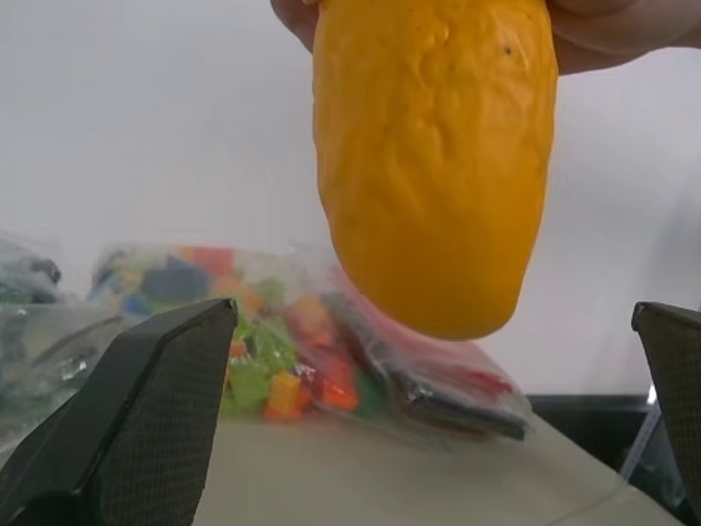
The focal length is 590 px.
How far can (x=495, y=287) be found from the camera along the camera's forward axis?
0.098m

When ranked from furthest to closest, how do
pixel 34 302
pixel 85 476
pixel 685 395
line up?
pixel 34 302, pixel 685 395, pixel 85 476

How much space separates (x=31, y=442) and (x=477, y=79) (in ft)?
0.249

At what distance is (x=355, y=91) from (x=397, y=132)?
13 millimetres

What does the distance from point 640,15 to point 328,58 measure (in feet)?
0.248

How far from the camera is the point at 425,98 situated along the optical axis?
90mm

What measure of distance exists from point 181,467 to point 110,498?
0.65 inches

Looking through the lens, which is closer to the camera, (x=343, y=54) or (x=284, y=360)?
(x=343, y=54)

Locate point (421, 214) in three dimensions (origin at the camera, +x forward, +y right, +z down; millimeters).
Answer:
(90, 11, -7)

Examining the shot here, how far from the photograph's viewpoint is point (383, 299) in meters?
0.107

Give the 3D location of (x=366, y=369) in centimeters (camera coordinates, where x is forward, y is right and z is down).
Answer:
(58.1, 1.6, 10.5)

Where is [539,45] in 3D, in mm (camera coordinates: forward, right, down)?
(96, 31, -36)

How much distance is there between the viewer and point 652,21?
0.132 meters

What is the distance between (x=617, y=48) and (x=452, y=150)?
0.266 feet

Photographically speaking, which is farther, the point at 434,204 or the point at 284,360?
the point at 284,360

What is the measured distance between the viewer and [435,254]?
0.092m

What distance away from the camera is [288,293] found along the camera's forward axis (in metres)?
0.671

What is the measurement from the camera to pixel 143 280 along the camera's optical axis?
1.868ft

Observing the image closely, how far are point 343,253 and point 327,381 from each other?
463mm

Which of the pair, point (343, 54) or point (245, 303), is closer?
point (343, 54)

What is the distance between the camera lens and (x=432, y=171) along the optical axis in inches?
3.49

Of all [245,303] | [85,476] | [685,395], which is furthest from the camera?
[245,303]

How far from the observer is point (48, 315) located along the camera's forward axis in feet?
1.336
